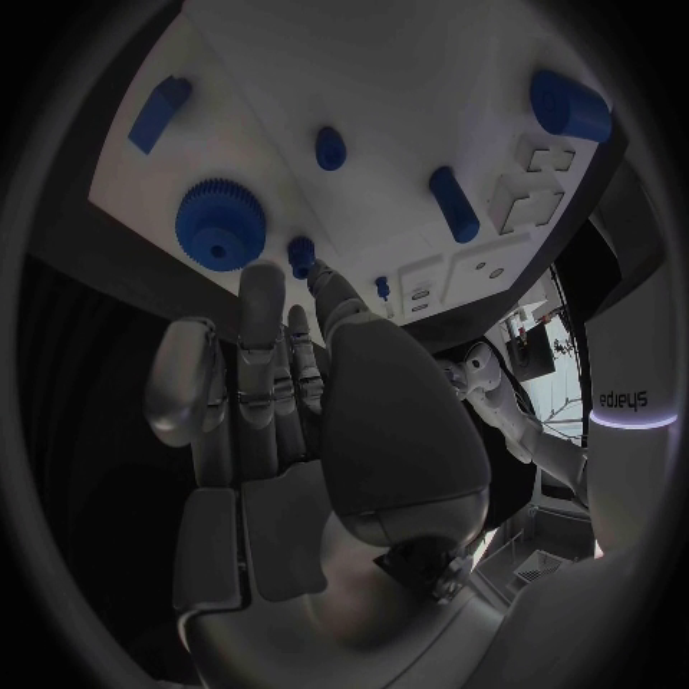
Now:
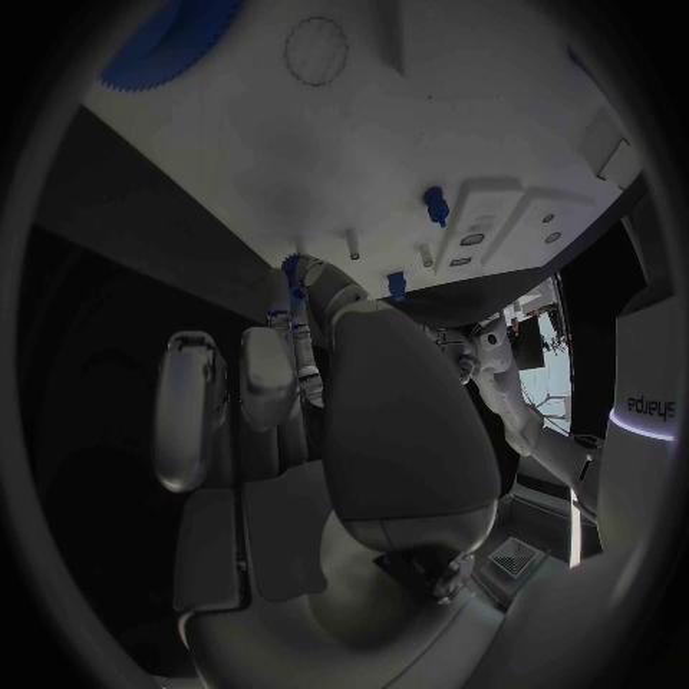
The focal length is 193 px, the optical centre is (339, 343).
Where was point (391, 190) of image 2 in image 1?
[352, 284]
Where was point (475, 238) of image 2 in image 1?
[423, 293]
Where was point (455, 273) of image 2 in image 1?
[422, 313]
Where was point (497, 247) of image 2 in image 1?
[447, 292]
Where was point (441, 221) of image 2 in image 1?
[384, 298]
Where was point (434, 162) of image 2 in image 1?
[373, 267]
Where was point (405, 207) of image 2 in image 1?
[365, 289]
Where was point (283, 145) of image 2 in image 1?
[290, 279]
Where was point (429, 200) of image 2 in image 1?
[377, 285]
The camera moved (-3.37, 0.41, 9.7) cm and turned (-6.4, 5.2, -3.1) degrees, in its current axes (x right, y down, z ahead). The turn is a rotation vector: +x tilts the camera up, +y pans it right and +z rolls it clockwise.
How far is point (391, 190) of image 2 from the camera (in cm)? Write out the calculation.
Match in image 1: (352, 284)
Lens distortion: too large to triangulate
Depth ≈ 10.6 cm
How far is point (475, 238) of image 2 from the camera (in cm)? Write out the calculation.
Match in image 1: (423, 293)
Lens distortion: too large to triangulate
Depth ≈ 14.3 cm
